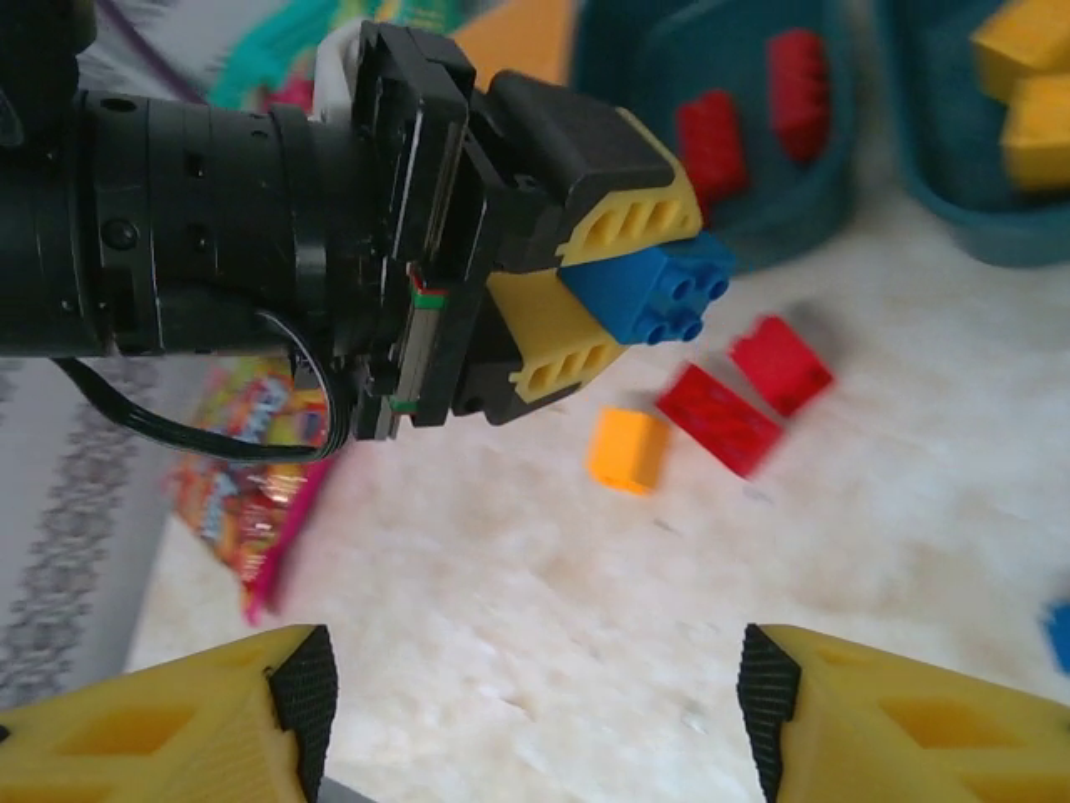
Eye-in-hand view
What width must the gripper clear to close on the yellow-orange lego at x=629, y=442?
Looks like 4.0 centimeters.
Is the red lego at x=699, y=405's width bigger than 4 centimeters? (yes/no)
no
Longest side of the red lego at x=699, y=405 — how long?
Looks like 6.3 centimeters.
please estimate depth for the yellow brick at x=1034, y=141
26.8 centimeters, roughly.
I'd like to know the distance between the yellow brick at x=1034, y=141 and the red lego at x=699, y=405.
I get 18.0 centimeters.
